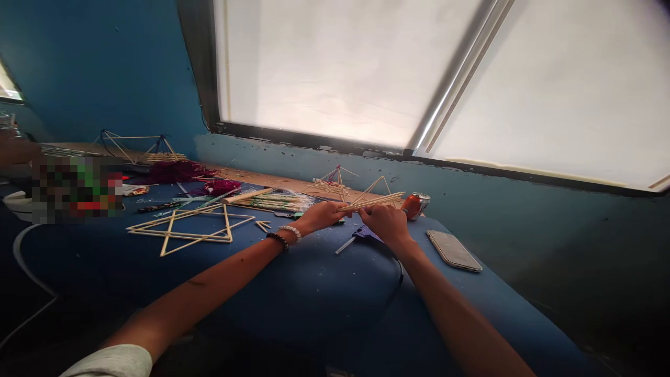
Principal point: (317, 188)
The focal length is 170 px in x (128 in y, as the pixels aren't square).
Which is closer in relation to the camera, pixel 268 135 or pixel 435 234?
pixel 435 234

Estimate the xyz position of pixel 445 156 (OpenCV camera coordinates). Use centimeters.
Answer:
(55.9, -18.8, 72.6)

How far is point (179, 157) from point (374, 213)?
886mm

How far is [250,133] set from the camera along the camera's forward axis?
814mm

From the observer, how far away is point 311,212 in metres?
0.356

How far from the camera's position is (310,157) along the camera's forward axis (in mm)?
829

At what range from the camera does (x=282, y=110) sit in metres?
0.736

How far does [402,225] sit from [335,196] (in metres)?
0.373

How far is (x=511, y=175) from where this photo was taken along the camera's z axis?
72.7 cm

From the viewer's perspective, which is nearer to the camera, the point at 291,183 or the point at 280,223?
the point at 280,223

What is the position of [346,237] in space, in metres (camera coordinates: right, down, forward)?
(0.069, 0.160, 0.408)

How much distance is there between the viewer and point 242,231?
15.13 inches

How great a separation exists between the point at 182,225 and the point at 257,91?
752 millimetres

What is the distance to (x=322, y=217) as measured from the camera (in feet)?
1.119

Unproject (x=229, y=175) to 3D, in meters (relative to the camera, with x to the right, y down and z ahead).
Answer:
(-0.404, -0.077, 0.757)

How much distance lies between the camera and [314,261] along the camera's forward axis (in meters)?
0.322

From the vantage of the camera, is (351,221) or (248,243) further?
(351,221)

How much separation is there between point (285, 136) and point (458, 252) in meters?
0.837

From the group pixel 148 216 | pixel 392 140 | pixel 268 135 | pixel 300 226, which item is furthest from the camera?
pixel 268 135

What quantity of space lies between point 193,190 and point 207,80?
673 mm

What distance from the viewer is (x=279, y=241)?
0.295 metres

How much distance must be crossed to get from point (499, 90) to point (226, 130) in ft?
3.702

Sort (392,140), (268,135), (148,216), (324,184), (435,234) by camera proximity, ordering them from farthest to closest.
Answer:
(268,135), (392,140), (324,184), (435,234), (148,216)
